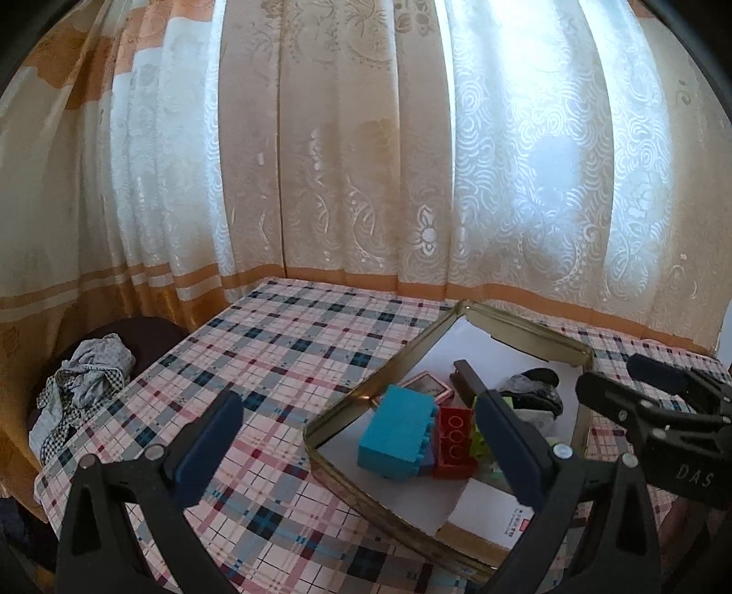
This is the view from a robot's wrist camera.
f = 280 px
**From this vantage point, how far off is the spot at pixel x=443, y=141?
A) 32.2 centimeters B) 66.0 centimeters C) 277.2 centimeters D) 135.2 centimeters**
A) 32.2 centimeters

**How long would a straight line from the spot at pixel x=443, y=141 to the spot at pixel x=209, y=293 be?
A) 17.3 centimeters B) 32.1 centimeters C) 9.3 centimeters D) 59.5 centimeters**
D) 59.5 centimeters

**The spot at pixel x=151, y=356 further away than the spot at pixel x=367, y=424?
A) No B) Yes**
B) Yes

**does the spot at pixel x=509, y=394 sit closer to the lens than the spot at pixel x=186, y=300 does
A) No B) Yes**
B) Yes

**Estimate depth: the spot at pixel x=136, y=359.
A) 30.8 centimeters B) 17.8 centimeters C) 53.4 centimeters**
C) 53.4 centimeters

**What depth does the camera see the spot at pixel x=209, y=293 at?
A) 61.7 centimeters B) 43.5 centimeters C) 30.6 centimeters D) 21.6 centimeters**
A) 61.7 centimeters

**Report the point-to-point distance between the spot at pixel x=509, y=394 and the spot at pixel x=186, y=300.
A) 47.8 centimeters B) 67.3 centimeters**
B) 67.3 centimeters

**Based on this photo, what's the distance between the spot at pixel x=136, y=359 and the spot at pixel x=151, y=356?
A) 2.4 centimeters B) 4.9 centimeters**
B) 4.9 centimeters

